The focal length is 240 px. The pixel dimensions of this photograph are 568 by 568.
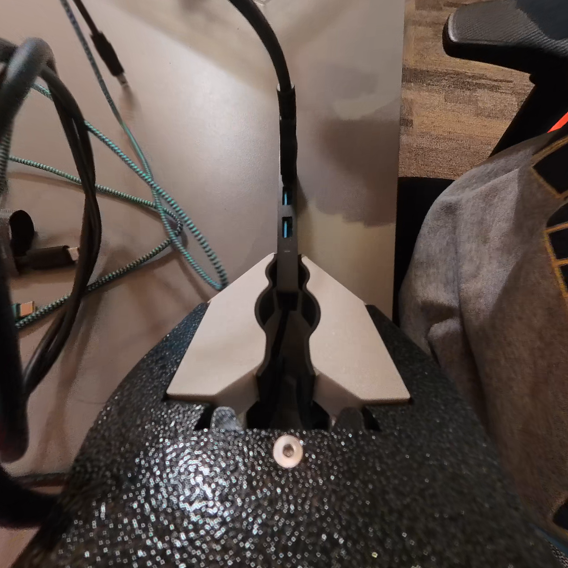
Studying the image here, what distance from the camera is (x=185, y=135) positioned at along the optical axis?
18.4 cm

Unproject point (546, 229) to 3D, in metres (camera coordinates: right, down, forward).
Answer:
(0.185, -0.039, 0.171)

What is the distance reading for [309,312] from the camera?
0.102 metres

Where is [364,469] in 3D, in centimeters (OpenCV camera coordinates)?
(1.5, 3.6, 4.8)

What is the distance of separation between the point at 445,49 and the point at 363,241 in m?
0.311

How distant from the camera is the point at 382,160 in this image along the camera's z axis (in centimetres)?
17.8

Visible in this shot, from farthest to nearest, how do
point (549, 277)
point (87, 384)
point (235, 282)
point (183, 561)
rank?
point (549, 277) → point (87, 384) → point (235, 282) → point (183, 561)

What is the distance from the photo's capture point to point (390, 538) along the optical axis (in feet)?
0.131

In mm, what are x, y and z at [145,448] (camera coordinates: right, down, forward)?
(-30, 36, 54)

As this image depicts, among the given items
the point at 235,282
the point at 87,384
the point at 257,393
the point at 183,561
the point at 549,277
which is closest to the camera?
the point at 183,561

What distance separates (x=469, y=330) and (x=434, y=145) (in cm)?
123.3

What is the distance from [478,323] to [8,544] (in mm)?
313

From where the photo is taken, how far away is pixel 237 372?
7.0 centimetres

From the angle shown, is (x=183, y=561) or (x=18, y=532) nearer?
(x=183, y=561)

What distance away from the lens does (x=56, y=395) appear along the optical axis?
0.128 m

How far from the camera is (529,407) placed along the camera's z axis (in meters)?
0.170

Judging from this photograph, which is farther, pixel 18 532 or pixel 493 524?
pixel 18 532

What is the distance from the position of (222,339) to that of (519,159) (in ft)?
1.039

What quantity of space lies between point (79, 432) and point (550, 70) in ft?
1.697

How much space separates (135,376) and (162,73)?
9.93 inches

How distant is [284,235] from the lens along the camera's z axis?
0.435 ft

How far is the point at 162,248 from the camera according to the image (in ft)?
0.492
